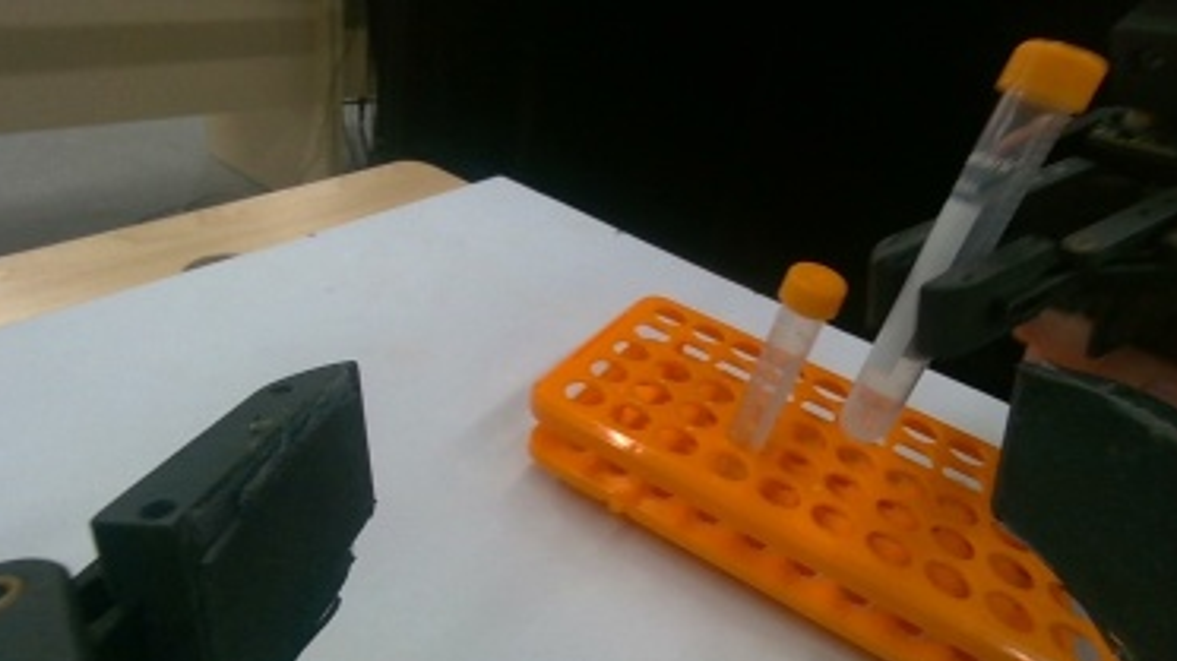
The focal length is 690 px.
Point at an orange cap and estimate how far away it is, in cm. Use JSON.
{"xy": [1055, 71], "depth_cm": 16.4}
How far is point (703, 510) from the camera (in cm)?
27.2
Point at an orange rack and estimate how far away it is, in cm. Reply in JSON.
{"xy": [849, 526], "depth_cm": 26.6}
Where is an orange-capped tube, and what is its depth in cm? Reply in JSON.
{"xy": [814, 292], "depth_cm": 23.7}
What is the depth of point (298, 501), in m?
0.07
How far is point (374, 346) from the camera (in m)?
0.37
